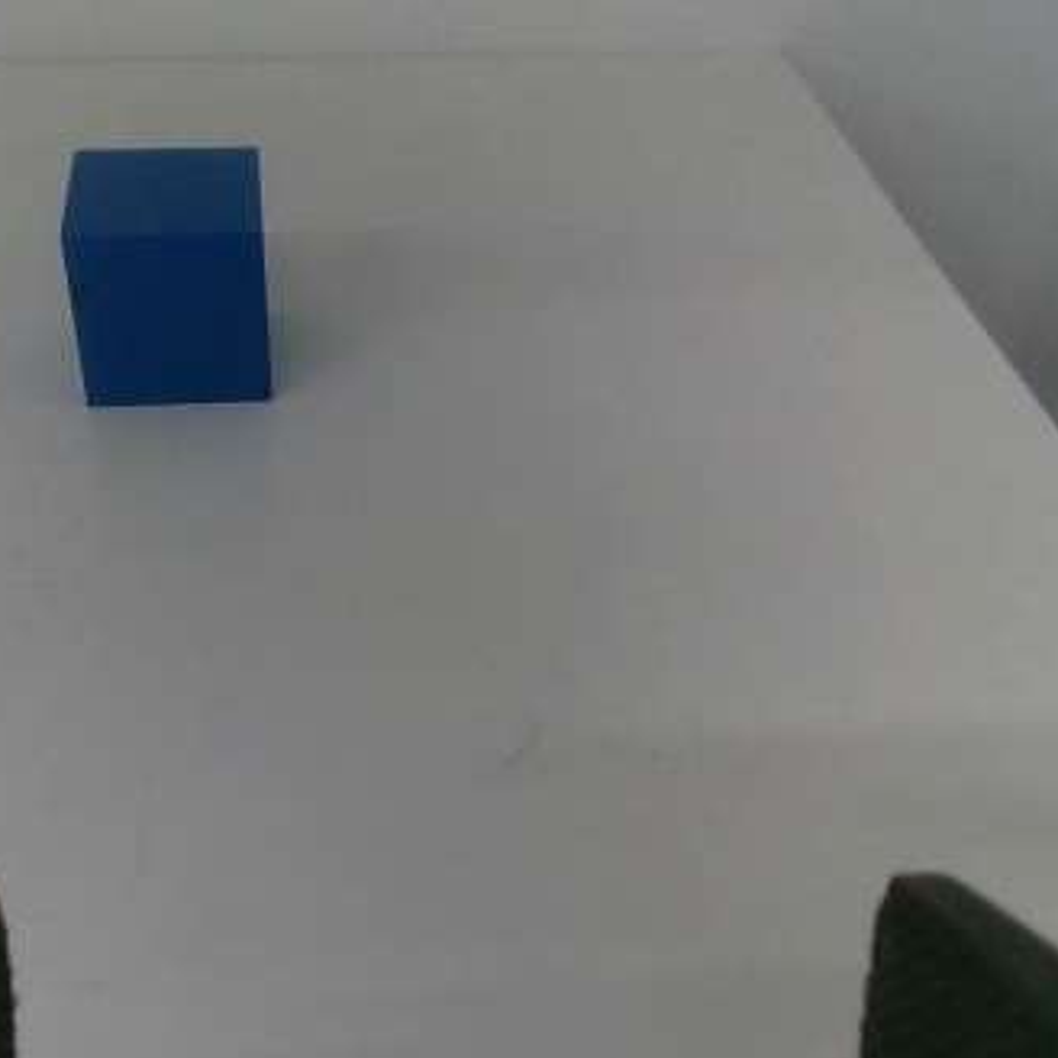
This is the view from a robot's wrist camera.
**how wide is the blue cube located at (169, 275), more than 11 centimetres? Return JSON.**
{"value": false}

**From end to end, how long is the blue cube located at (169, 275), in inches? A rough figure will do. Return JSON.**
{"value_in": 3}

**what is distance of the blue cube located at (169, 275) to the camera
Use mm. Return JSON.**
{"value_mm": 371}

